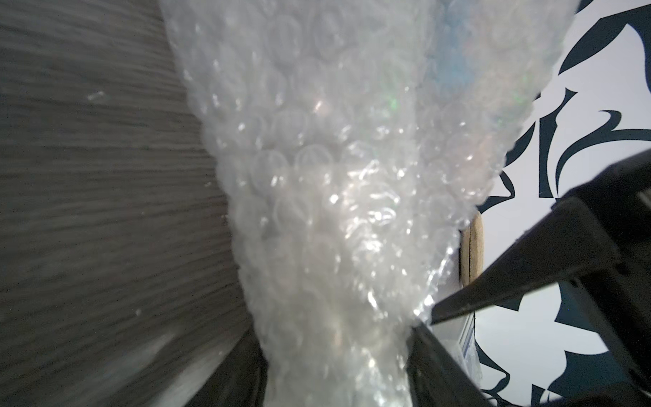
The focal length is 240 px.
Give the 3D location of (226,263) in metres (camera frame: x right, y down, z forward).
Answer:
(-0.041, 0.023, 0.099)

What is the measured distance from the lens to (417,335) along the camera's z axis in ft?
0.289

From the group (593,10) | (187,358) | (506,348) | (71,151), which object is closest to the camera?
(71,151)

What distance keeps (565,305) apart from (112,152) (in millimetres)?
711

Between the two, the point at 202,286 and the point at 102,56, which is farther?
the point at 202,286

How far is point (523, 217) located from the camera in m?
0.520

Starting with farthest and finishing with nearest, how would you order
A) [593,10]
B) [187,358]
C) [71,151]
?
[593,10]
[187,358]
[71,151]

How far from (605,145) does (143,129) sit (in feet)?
2.200

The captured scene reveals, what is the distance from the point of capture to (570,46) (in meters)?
0.442

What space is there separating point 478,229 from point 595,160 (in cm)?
23.1

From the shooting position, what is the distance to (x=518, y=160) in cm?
51.2

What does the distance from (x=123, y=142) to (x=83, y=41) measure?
25 mm

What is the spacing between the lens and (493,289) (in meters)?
0.097

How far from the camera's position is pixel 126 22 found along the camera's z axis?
6.9 cm

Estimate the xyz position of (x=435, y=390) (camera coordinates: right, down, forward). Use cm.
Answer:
(3.4, 5.4, 7.4)

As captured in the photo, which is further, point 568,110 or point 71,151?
point 568,110

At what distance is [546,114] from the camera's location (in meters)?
0.473

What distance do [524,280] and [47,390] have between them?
0.152 m

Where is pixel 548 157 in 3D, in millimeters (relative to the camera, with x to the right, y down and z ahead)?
(458, -88, 481)

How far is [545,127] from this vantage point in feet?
1.568

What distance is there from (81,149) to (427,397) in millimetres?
124

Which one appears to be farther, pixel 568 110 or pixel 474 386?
pixel 568 110

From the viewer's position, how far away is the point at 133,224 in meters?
0.075
